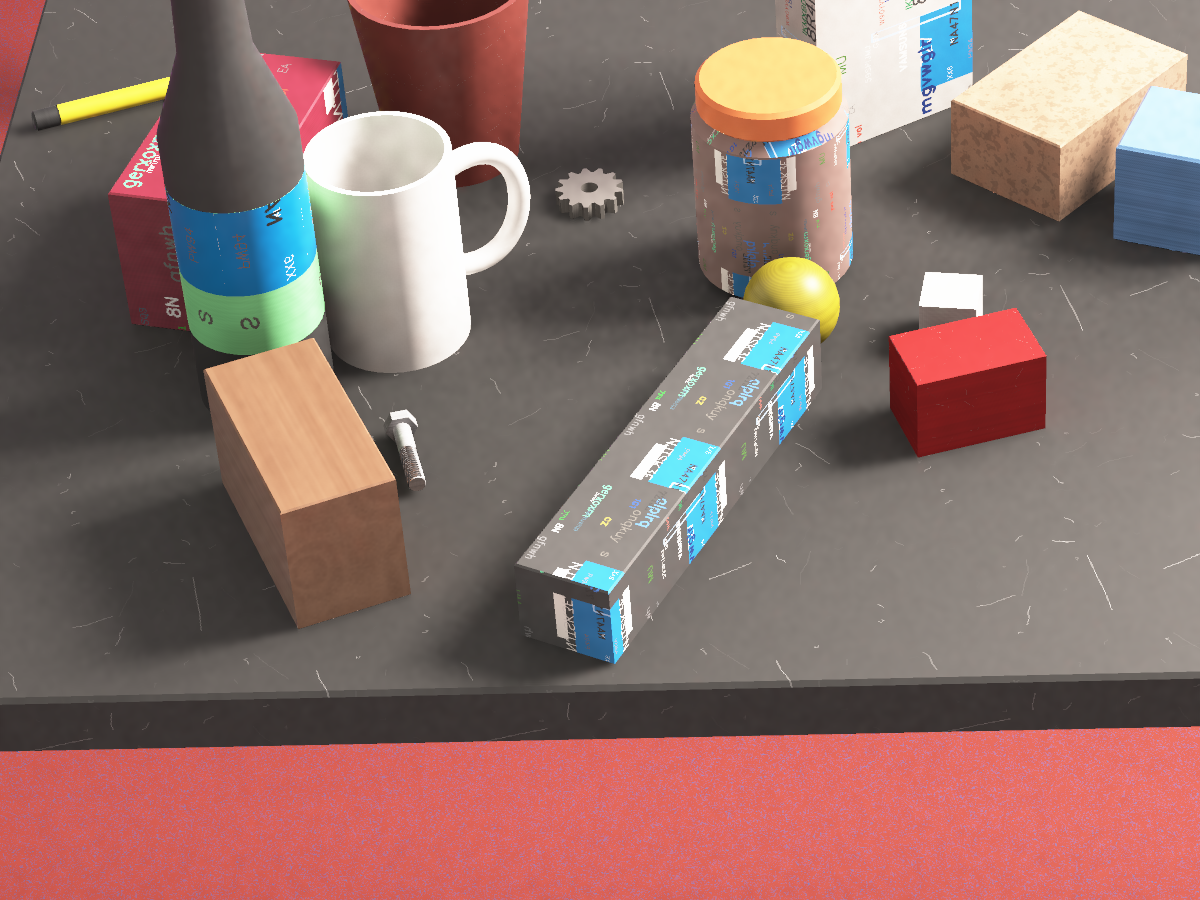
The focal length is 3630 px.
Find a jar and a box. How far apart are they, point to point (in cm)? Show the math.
Jar: pixel (770, 160), depth ~ 158.2 cm
Box: pixel (668, 480), depth ~ 148.6 cm
Gap across the image ~ 14.6 cm
Depth gap = 158.2 - 148.6 = 9.6 cm
Distance = sqrt(gap across the image**2 + depth gap**2) = sqrt(14.6**2 + 9.6**2) = 17.5 cm
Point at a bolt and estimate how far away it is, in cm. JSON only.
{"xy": [406, 446], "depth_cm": 156.1}
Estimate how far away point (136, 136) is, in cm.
177.9
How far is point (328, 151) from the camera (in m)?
1.603
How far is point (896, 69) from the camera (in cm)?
171.9
